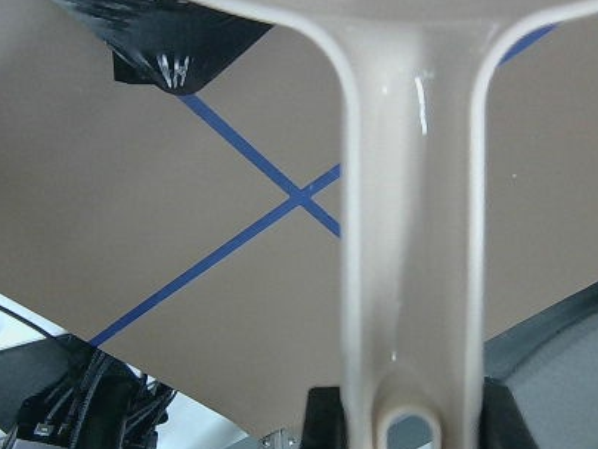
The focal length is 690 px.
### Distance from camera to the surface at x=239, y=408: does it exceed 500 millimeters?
yes

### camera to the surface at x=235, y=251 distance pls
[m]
Its depth is about 0.537 meters.

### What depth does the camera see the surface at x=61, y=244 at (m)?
It's 0.528 meters away.

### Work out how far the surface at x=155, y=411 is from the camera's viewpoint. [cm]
The surface at x=155, y=411 sits about 74.6 centimeters away.

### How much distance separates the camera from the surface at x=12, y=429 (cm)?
About 74.9 centimeters from the camera.

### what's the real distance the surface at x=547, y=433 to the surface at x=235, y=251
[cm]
111.6 centimeters or so.

